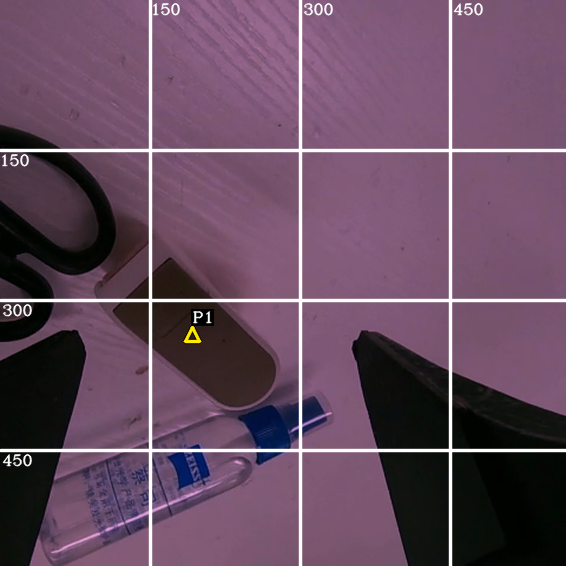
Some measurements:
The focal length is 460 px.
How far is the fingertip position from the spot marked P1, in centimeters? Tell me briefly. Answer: The gap is 1.2 cm.
